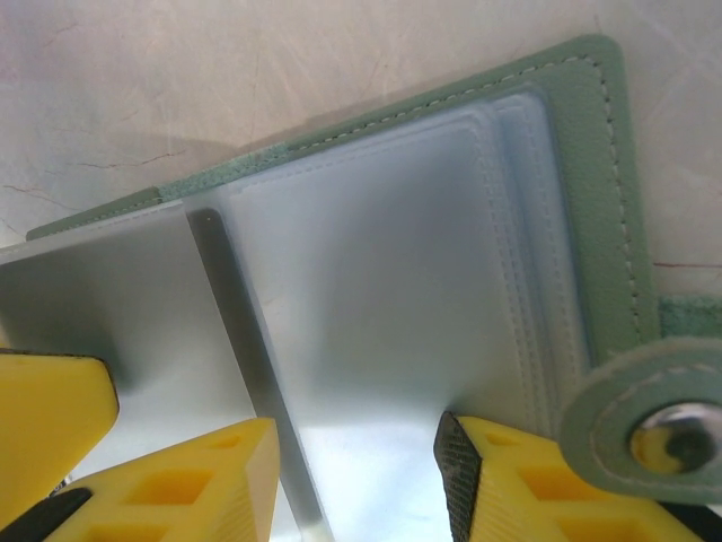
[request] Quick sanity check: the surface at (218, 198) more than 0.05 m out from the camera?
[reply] Yep.
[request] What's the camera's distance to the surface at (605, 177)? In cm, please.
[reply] About 6.7 cm.
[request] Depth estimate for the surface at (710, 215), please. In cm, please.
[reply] About 6.5 cm.
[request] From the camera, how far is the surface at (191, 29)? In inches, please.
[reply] About 3.7 in.
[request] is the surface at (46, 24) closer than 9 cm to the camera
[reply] Nope.
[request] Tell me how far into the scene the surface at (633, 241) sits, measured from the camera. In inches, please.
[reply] About 2.7 in.
